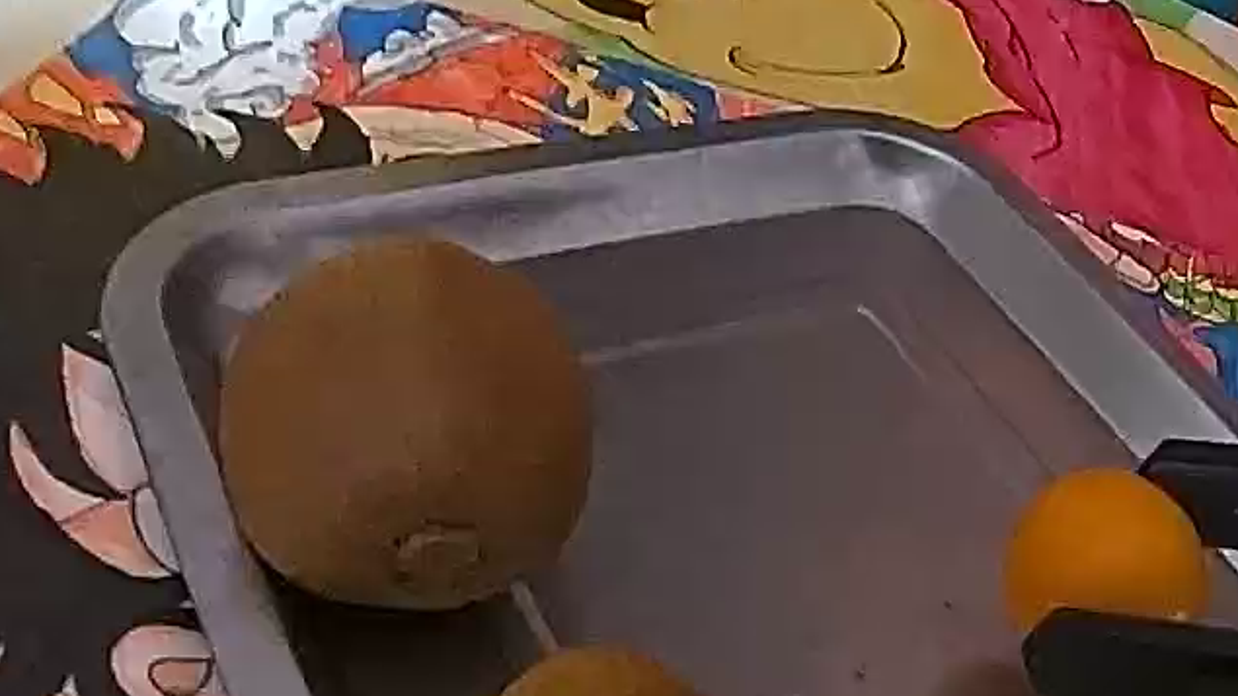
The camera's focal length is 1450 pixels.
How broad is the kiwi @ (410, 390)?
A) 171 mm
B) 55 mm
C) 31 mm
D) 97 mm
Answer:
B)
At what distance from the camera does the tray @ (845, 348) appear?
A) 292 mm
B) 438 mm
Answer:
A)
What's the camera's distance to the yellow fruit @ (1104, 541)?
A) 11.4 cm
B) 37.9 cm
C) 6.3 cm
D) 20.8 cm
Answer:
D)
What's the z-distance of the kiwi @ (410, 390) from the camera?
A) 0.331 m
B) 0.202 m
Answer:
B)
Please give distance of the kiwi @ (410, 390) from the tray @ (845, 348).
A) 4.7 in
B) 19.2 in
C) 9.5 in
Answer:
A)
